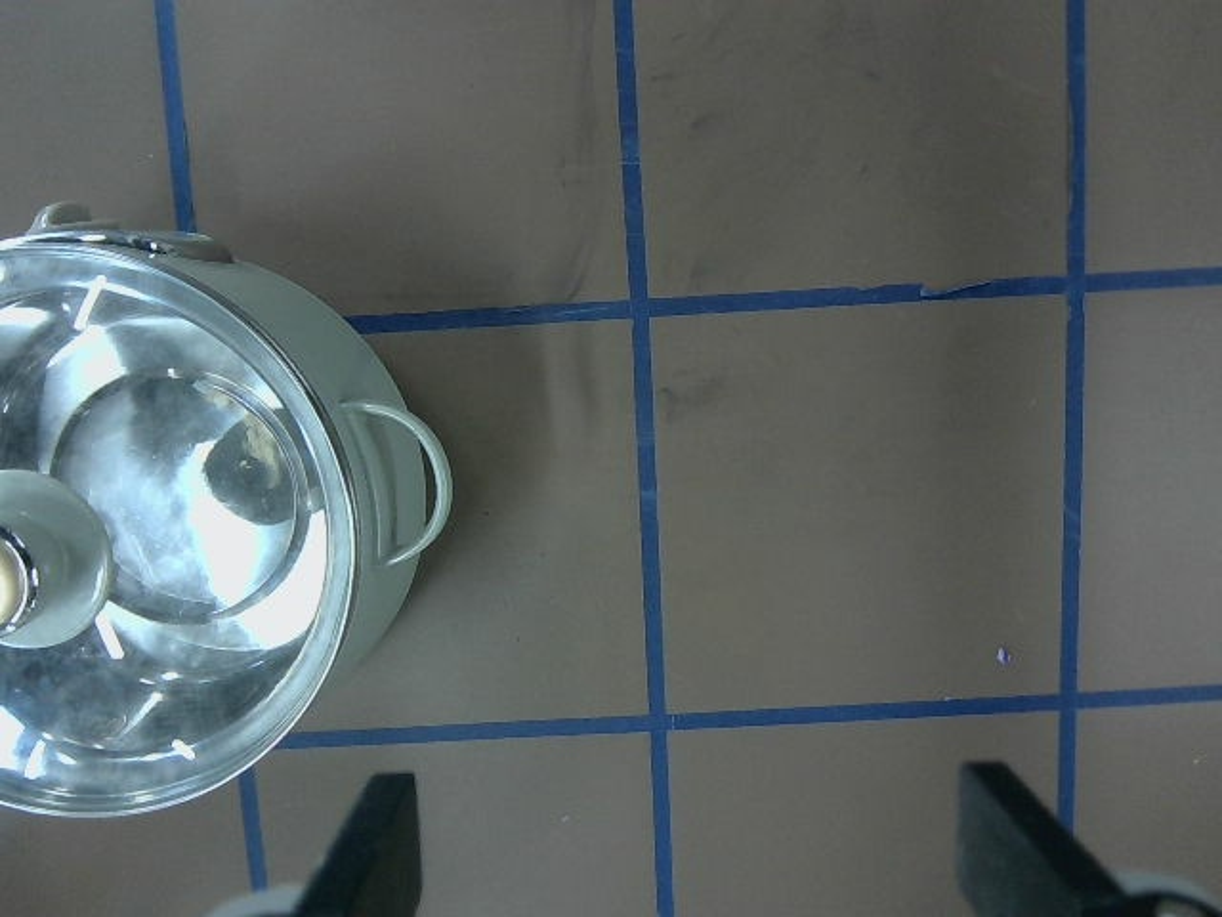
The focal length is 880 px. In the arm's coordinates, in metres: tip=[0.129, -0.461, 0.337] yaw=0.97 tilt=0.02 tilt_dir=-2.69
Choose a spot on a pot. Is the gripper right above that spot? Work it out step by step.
Pot: pixel (214, 453)
Spot straight below the gripper: (649, 512)
Gap right in the image ≈ -0.221 m
Gap up in the image ≈ 0.040 m
Image right, in the arm's axes = (cos(yaw), sin(yaw)) = (cos(0.97), sin(0.97)) = (0.565, 0.825)
Image up, in the arm's axes = (-sin(yaw), cos(yaw)) = (-0.825, 0.565)
Move = gap right * image right + gap up * image up = -0.221 * (0.565, 0.825) + 0.040 * (-0.825, 0.565) = (-0.158, -0.160) m
New position = tip + move = (0.129, -0.461) + (-0.158, -0.160) = (-0.029, -0.621) m
Length of the move = sqrt((-0.158)^2 + (-0.160)^2) = 0.225 m
Lined up (within 0.02 m)? 0.225 >= 0.02, so no
